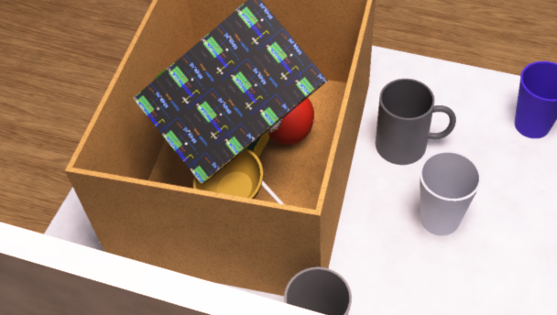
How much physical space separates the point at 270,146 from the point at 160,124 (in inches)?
10.48

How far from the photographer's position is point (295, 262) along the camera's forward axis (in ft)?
2.930

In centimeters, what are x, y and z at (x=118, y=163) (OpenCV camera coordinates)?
(-21.4, 0.8, 97.9)

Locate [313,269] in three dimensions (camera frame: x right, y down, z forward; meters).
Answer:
(0.043, 0.136, 0.882)

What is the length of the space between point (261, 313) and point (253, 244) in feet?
1.419

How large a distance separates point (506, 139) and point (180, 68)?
0.530 meters

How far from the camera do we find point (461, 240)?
3.327 feet

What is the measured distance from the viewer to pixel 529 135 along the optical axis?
43.58 inches

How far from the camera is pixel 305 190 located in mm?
1074

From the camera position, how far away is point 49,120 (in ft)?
6.616

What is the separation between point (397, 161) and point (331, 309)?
0.879 ft

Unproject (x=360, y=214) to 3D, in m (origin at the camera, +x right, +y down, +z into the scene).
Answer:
(0.119, 0.083, 1.048)

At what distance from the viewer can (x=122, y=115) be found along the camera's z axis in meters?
0.965

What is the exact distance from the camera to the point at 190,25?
45.99 inches

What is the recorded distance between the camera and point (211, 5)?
44.49 inches

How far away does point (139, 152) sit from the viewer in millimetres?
1047
